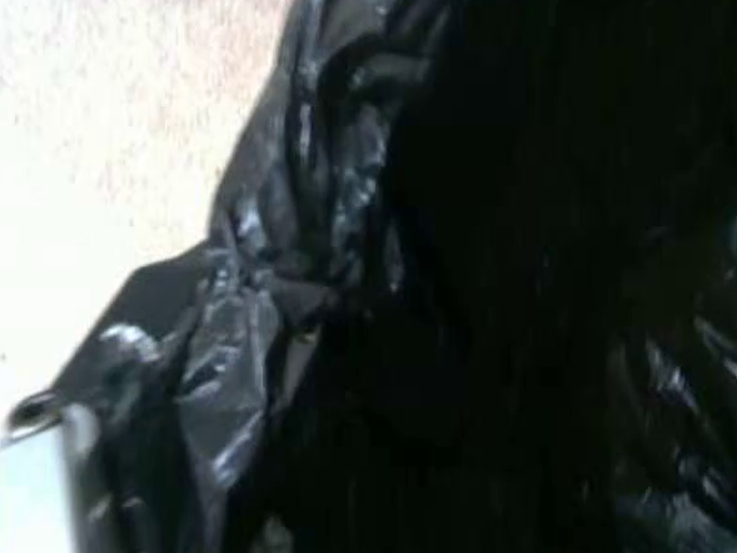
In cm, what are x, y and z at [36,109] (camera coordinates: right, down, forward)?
(-22.2, -8.5, 43.4)

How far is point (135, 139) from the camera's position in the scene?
406 millimetres

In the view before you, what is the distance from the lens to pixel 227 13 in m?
0.42

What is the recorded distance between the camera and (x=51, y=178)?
1.351 ft

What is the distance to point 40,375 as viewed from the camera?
1.211 feet

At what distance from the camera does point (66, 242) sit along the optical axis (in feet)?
1.29

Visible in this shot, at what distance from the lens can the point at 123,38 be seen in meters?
0.44

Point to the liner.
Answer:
[360, 179]

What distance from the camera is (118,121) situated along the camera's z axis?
0.41 m

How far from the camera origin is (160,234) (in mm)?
379

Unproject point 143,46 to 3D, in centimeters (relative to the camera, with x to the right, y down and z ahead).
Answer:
(-15.2, -11.8, 43.0)
